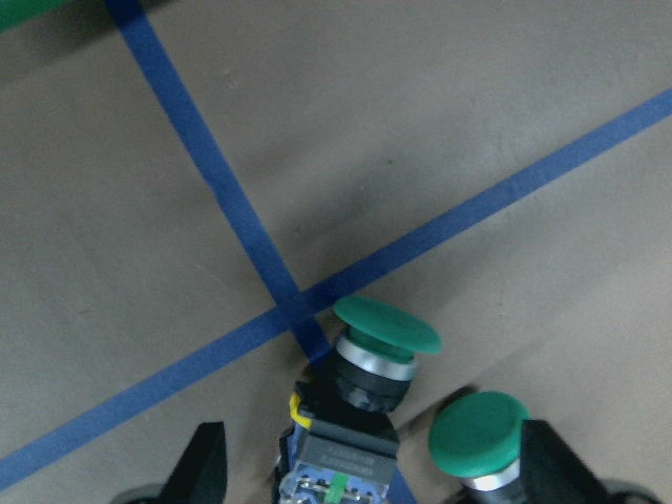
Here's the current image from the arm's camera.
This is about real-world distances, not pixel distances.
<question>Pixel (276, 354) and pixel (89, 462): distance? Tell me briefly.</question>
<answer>approx 76 mm</answer>
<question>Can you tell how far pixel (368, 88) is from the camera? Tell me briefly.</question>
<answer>Roughly 179 mm.</answer>
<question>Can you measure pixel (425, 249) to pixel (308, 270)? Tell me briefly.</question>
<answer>About 47 mm.</answer>
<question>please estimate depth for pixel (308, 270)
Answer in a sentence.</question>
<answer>Its depth is about 181 mm.</answer>
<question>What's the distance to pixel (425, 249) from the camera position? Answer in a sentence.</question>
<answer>I'd say 189 mm.</answer>
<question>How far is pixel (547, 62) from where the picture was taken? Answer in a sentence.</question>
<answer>The camera is 191 mm from pixel (547, 62).</answer>
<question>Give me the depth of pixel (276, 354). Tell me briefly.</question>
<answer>Close to 183 mm.</answer>
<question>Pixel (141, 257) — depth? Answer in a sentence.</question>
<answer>That's 170 mm.</answer>
